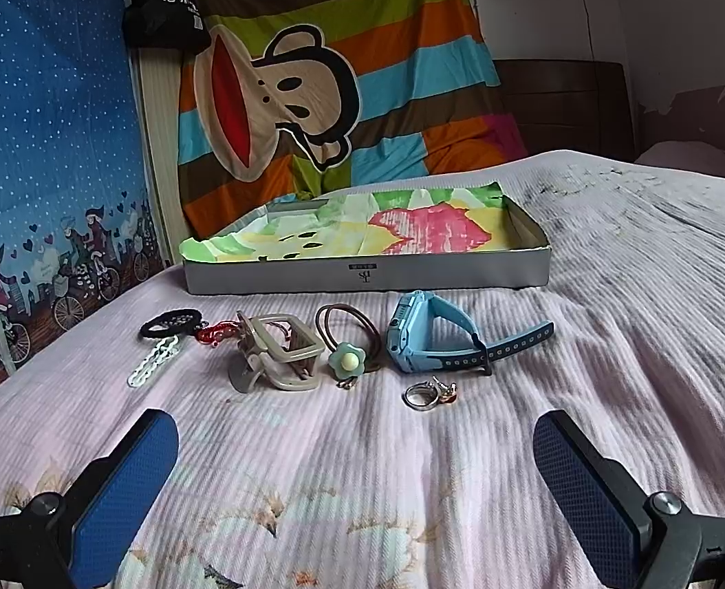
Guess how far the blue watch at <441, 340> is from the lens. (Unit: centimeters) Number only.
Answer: 30.1
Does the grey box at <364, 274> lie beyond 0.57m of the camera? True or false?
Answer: false
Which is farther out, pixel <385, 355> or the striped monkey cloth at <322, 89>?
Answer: striped monkey cloth at <322, 89>
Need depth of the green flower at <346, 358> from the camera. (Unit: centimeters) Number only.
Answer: 27.3
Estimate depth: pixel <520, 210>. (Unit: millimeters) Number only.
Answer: 468
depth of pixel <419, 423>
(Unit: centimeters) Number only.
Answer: 22.4
